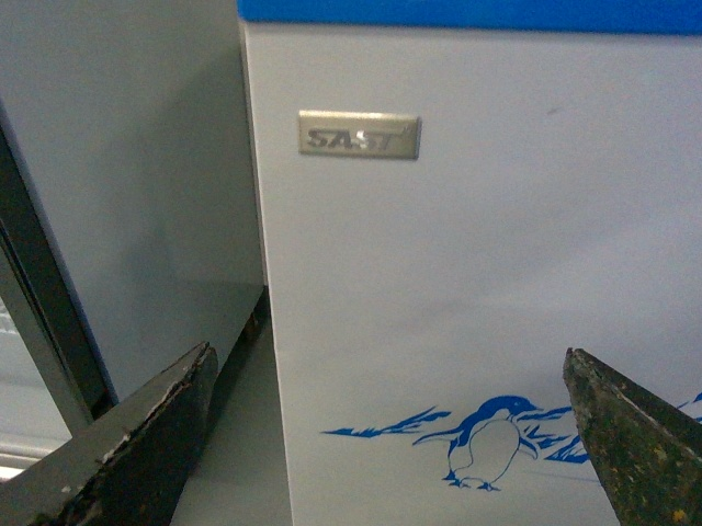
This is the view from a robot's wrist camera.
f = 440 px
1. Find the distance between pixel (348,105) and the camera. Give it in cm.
about 23.0 cm
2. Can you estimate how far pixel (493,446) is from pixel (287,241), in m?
about 0.246 m
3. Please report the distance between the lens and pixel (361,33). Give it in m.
about 0.211 m
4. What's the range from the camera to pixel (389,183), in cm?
about 25.2 cm
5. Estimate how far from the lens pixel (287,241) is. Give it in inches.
about 11.3 in
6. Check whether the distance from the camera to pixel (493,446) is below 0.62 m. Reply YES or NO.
YES
